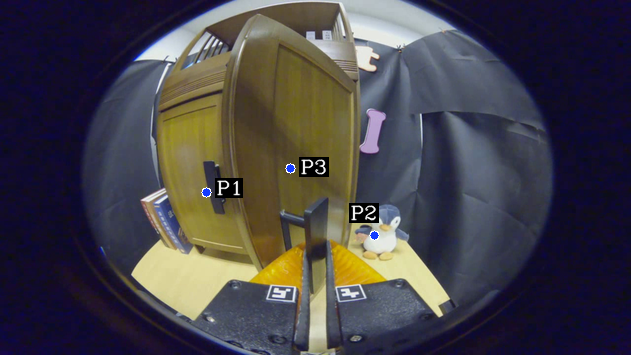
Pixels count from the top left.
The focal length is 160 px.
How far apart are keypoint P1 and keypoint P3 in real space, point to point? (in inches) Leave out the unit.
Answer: 12.6
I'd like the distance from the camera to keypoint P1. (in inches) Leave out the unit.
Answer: 13.3
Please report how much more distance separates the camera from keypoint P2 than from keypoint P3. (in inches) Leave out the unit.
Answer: 12.8
